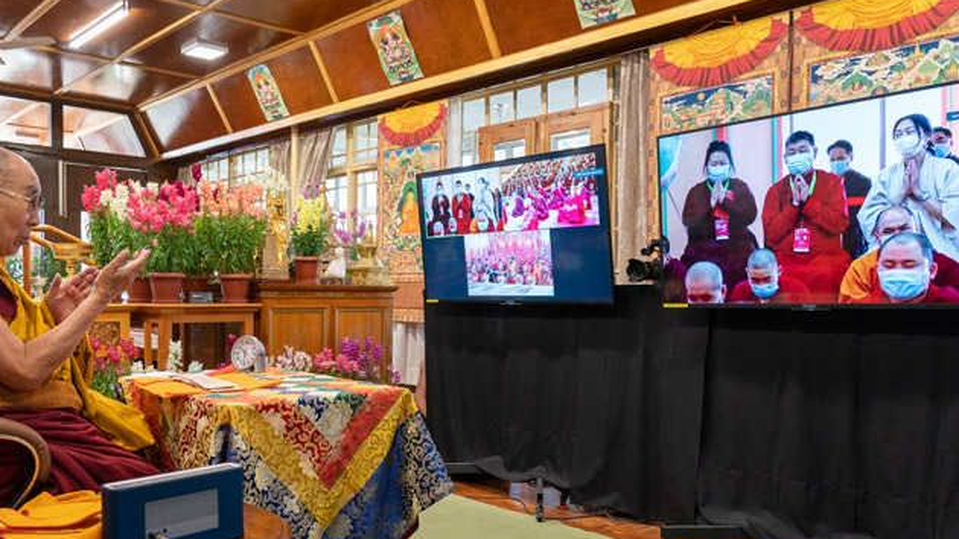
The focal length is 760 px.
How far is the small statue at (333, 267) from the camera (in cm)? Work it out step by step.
Opposite edges: (336, 247), (336, 283)
True span ≈ 18.9 cm
Apparent span = 283 − 247 = 36 px
Distance = focal length × true span ÷ apparent span = 760 × 18.9 ÷ 36 = 399.0 cm
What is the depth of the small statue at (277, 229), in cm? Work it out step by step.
Opposite edges: (277, 194), (279, 265)
True span ≈ 35.9 cm
Apparent span = √((279 − 277)² + (265 − 194)²) = 71 px
Distance = focal length × true span ÷ apparent span = 760 × 35.9 ÷ 71 = 384.3 cm
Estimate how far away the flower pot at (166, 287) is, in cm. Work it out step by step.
Opposite edges: (148, 277), (185, 277)
True span ≈ 16.4 cm
Apparent span = 185 − 148 = 37 px
Distance = focal length × true span ÷ apparent span = 760 × 16.4 ÷ 37 = 336.9 cm
